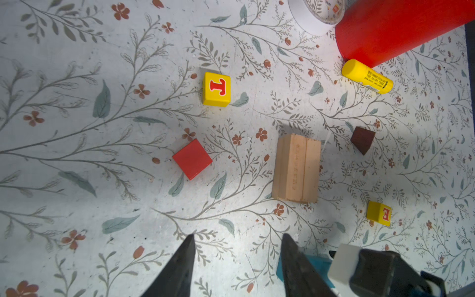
> To get to the yellow printed tube at (355, 70) in this view, which way must the red cube at (192, 158) slide, left or right?
right
> Which side of the tape roll at (322, 9) is the red cube at (192, 158) on in the image, left or right?
left
> Thinking about the tape roll at (322, 9), would the red cube at (192, 158) need to go farther away from the camera or closer to the camera to end up in the same spot?
farther
> With respect to the camera, is the yellow printed tube at (355, 70) moved farther or closer when it's brought to the red cube at (192, 158)?
closer
